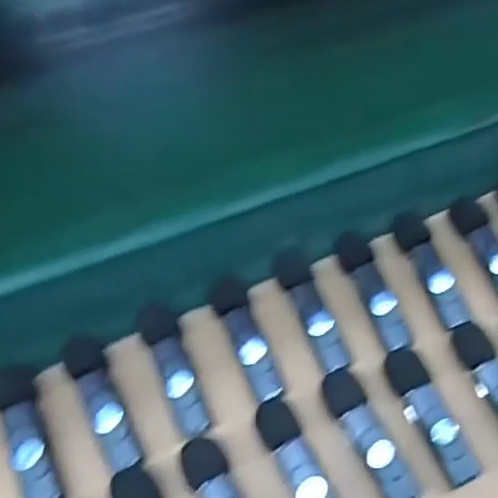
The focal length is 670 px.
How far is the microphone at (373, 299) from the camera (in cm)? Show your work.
Opposite edges: (344, 233), (403, 348)
Physical size across the view: about 6.3 cm
Apparent size = sqrt((403 - 344)^2 + (348 - 233)^2) = 129 px
Distance = focal length * physical size / apparent size = 670 * 6.3 / 129 = 32.7 cm
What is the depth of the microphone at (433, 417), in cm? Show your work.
Opposite edges: (391, 352), (469, 481)
Physical size across the view: about 6.8 cm
Apparent size = sqrt((469 - 391)^2 + (481 - 352)^2) = 151 px
Distance = focal length * physical size / apparent size = 670 * 6.8 / 151 = 30.2 cm
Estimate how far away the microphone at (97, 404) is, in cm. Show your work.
Opposite edges: (77, 336), (126, 468)
Physical size across the view: about 6.2 cm
Apparent size = sqrt((126 - 77)^2 + (468 - 336)^2) = 141 px
Distance = focal length * physical size / apparent size = 670 * 6.2 / 141 = 29.5 cm
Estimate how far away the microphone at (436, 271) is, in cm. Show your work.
Opposite edges: (401, 214), (461, 324)
Physical size across the view: about 6.2 cm
Apparent size = sqrt((461 - 401)^2 + (324 - 214)^2) = 125 px
Distance = focal length * physical size / apparent size = 670 * 6.2 / 125 = 33.2 cm
